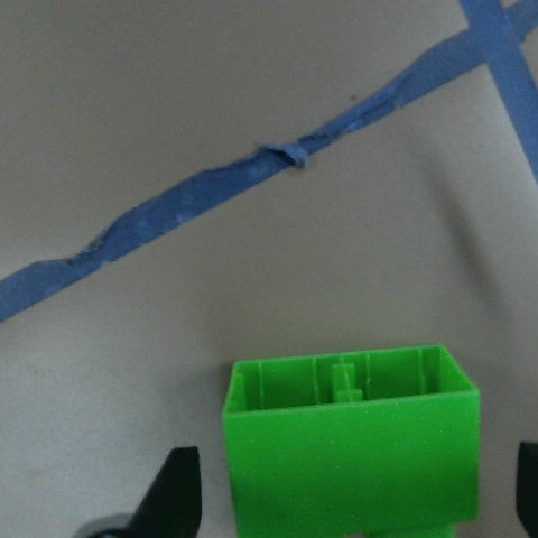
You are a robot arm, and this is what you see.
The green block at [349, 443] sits 5 inches from the camera.
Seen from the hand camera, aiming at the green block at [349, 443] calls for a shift up.
